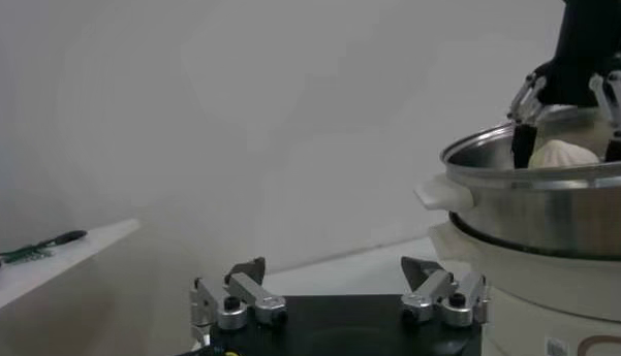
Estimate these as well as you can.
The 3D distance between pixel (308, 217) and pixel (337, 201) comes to 2.8 inches.
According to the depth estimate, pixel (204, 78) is 26.5 inches from the camera.
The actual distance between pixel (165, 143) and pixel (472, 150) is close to 22.6 inches.
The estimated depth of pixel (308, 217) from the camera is 28.4 inches.
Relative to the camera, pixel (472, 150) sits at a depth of 17.1 inches.
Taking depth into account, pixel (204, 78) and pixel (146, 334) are 24.1 inches apart.
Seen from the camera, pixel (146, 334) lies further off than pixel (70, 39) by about 5.4 inches.
